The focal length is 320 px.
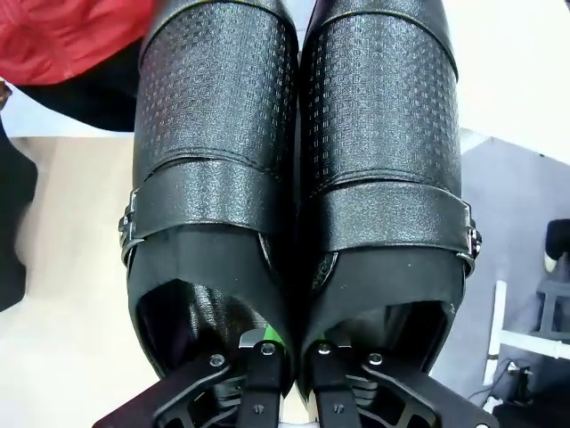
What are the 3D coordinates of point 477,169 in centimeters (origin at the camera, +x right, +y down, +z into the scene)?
(85.0, -22.4, 124.7)

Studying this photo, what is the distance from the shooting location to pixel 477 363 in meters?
1.136

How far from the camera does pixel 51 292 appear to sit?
29.2 cm

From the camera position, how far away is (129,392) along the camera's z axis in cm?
28.3

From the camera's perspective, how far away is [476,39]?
38.5 centimetres

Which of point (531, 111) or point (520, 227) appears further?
point (520, 227)

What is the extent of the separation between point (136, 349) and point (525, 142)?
57.0cm

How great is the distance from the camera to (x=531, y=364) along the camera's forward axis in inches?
43.18

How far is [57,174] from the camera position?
31.1 cm

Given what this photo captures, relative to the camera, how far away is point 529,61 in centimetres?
39.4

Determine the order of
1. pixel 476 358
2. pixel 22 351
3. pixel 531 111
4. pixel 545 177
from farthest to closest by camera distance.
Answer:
pixel 545 177 → pixel 476 358 → pixel 531 111 → pixel 22 351

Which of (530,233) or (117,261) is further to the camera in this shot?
(530,233)

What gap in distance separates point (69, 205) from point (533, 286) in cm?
172.7

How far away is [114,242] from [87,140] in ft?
0.425

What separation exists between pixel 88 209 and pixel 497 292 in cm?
145.8

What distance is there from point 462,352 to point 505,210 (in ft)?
2.163

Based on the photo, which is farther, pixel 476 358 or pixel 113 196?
pixel 476 358

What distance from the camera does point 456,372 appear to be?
1129 millimetres

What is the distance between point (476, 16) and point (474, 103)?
0.192 meters

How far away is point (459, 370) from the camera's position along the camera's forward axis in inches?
44.48

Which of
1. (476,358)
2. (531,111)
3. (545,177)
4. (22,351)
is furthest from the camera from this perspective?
(545,177)

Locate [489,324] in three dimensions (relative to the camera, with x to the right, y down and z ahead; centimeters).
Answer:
(88.6, 45.1, 116.2)

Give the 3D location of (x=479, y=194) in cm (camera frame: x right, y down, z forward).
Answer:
(84.3, -11.1, 123.1)
